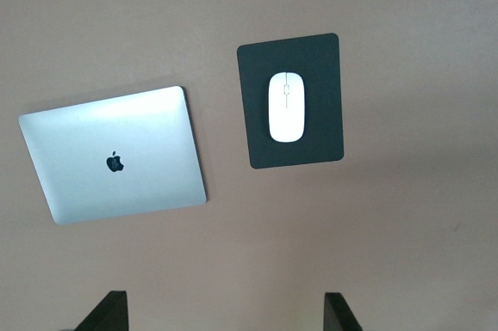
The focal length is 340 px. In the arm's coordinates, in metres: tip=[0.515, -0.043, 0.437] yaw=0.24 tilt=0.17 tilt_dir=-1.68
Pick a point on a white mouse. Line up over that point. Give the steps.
White mouse: pixel (287, 91)
Going straight down, the gripper lands at: (255, 156)
Gap right in the picture ≈ 0.054 m
Gap up in the picture ≈ 0.109 m
Picture right, in the arm's axes = (cos(yaw), sin(yaw)) = (cos(0.24), sin(0.24)) = (0.971, 0.238)
Picture up, in the arm's axes = (-sin(yaw), cos(yaw)) = (-0.238, 0.971)
Move = gap right × picture right + gap up × picture up = 0.054 × (0.971, 0.238) + 0.109 × (-0.238, 0.971) = (0.026, 0.119) m
New position = tip + move = (0.515, -0.043) + (0.026, 0.119) = (0.541, 0.076) m
Length of the move = √(0.026² + 0.119²) = 0.122 m
Lined up before the move (within 0.02 m)? 0.122 ≥ 0.02, so no
